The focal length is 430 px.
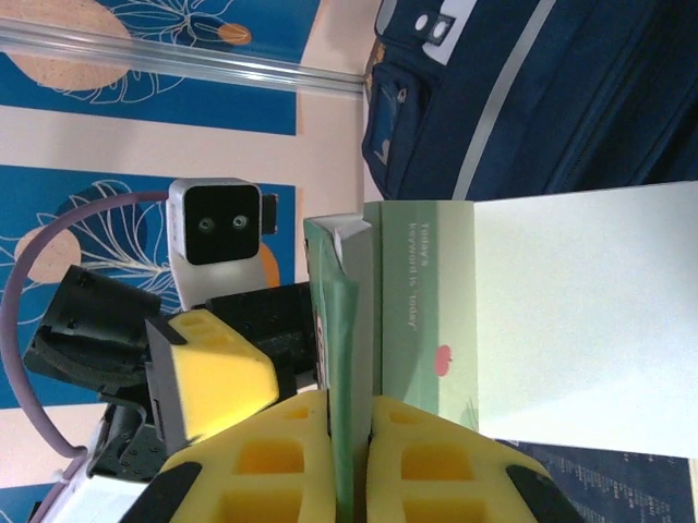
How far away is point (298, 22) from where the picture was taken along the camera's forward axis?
0.753 metres

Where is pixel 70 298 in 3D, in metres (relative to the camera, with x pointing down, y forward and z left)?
(0.022, 0.241, 0.156)

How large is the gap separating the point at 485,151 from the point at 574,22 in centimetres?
8.2

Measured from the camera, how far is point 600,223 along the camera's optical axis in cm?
13.3

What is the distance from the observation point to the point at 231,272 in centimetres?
23.2

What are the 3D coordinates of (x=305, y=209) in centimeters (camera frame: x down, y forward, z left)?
(-10.3, 88.1, 8.1)

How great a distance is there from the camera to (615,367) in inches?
5.27

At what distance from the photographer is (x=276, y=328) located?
0.232 meters

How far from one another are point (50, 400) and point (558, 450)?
0.775m

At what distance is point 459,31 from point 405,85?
2.82 inches

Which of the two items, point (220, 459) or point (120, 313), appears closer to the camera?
point (220, 459)

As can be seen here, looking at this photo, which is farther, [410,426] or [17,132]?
[17,132]

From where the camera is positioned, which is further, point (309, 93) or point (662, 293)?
point (309, 93)

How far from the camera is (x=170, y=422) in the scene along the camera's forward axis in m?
0.157

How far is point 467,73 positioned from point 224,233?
0.217 metres

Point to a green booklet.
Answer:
[425, 293]

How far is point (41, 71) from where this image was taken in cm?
76.4

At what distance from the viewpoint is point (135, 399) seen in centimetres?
28.1
